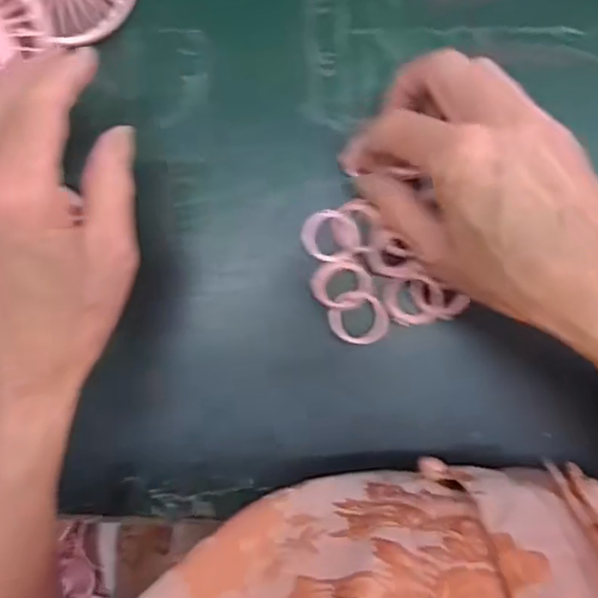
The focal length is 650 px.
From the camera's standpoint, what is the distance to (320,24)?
356 millimetres

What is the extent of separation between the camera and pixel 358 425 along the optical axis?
1.175 ft

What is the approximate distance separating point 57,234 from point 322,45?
0.654 feet

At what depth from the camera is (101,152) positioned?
0.271 meters

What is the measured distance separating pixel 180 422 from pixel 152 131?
0.534 ft

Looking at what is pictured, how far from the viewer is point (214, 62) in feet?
1.165

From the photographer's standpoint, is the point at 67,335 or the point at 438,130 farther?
the point at 438,130

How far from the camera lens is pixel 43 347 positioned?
0.232m

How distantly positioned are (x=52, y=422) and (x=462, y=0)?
302mm

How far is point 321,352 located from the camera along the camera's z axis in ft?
1.194

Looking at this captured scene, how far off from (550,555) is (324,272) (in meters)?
0.173

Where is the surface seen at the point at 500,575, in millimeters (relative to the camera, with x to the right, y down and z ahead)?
(63, 87, 223)

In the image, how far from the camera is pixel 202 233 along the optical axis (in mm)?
359

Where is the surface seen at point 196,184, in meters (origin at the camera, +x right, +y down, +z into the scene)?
(-0.058, -0.064, 0.353)

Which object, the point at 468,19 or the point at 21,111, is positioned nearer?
the point at 21,111

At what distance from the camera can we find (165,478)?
35.8cm

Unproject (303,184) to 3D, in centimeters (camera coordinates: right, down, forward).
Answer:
(0.2, -6.5, 36.4)

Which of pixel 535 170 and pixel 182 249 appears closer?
pixel 535 170

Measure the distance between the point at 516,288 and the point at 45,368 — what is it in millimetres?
190

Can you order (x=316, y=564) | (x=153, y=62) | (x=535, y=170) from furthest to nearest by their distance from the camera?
(x=153, y=62)
(x=535, y=170)
(x=316, y=564)

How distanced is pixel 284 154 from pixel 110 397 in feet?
0.547

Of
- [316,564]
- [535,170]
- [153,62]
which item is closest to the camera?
[316,564]

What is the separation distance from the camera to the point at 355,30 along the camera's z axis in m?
0.355
